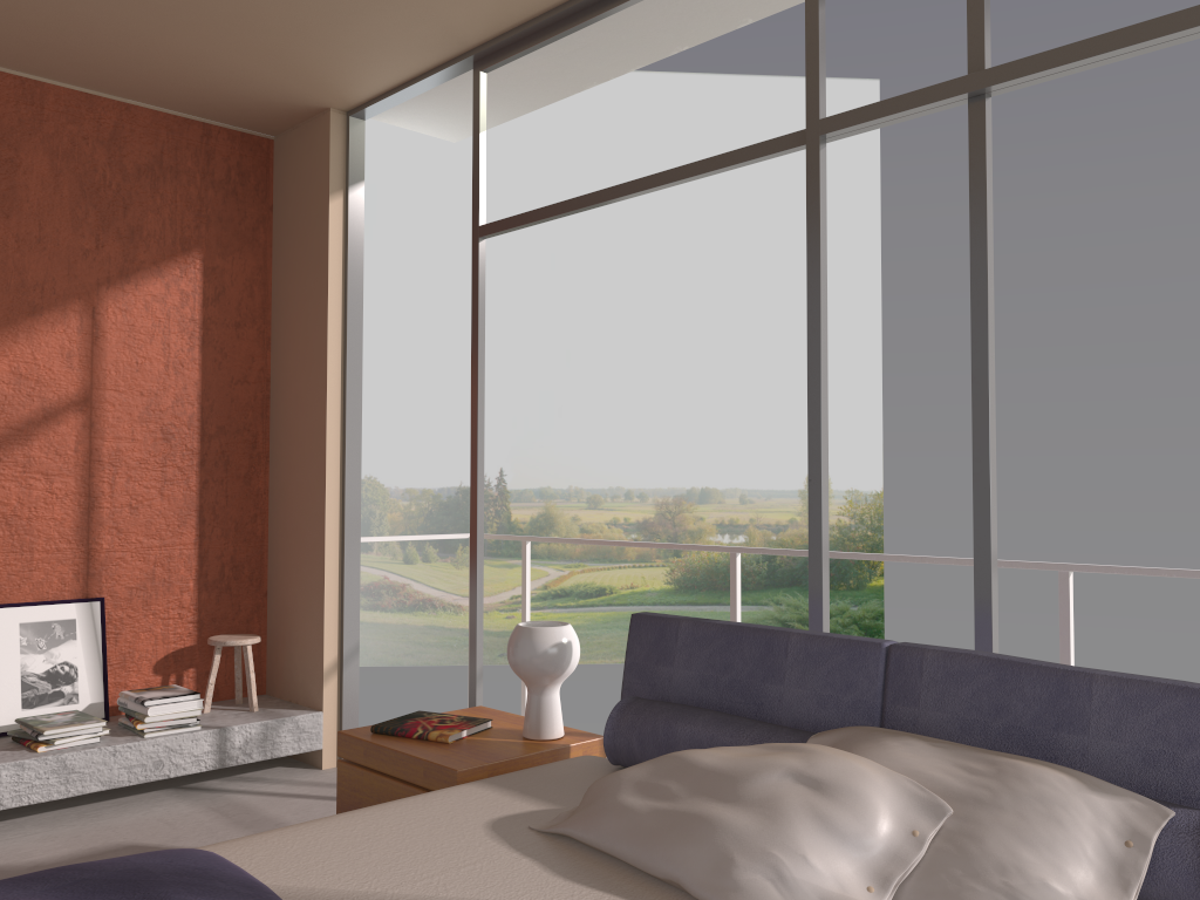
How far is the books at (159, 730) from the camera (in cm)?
457.1
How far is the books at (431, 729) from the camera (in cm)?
324.0
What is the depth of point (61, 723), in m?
4.307
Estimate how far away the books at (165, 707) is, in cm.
457.5
